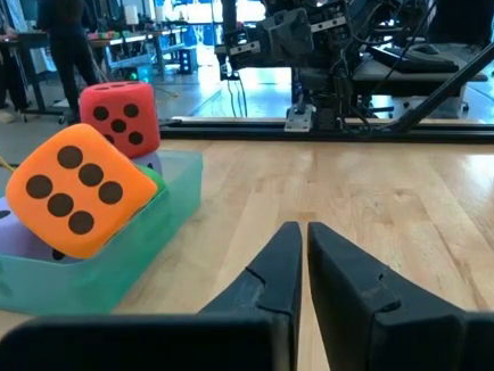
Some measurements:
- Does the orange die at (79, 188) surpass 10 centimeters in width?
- no
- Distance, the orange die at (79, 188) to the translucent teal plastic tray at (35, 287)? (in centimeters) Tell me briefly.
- Close to 9.8 centimeters.
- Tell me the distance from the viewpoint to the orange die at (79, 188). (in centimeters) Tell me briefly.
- That's 27.6 centimeters.
